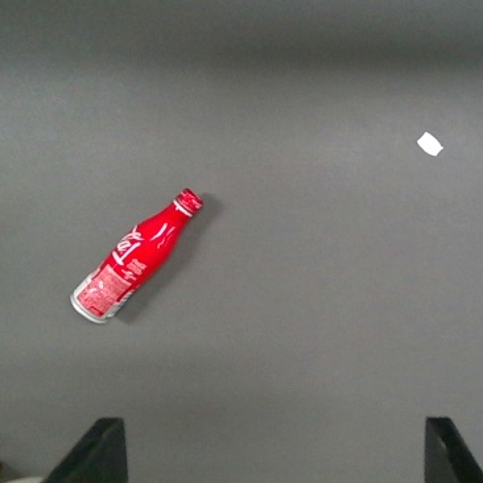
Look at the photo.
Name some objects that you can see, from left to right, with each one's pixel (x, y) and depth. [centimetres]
- red soda bottle: [148, 244], 54.5 cm
- small white paper piece: [429, 144], 57.9 cm

